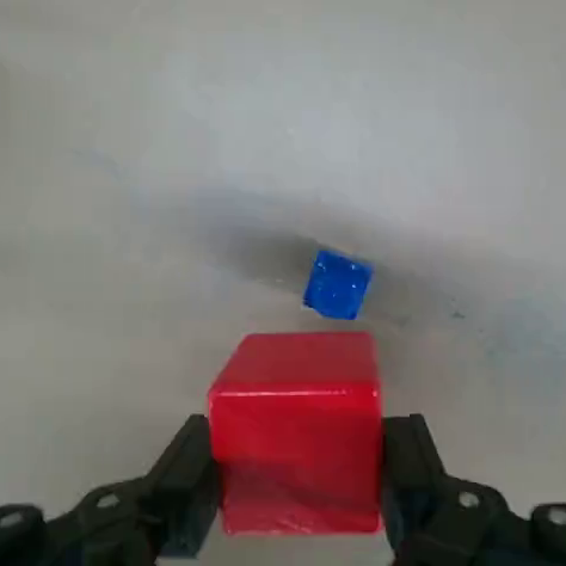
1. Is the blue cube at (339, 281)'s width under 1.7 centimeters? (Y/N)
N
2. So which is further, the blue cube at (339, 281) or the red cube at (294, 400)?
The blue cube
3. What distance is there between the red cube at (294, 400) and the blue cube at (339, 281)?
13.3 centimeters
